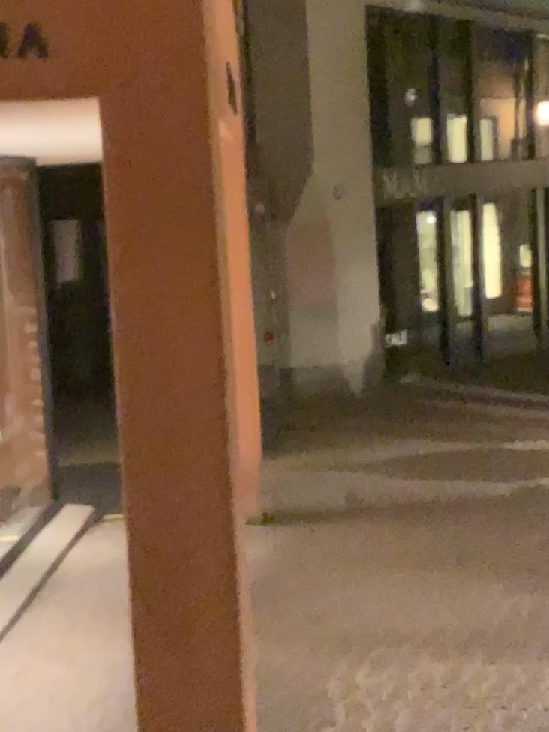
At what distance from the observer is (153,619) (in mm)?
3289

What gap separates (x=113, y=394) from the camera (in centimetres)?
321

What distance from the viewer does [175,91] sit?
10.1 feet

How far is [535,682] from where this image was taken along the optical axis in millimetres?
4868

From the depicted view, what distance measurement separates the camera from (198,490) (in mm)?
3229

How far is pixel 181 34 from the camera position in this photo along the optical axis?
306 cm

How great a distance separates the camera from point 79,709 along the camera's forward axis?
4676mm

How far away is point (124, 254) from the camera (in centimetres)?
312
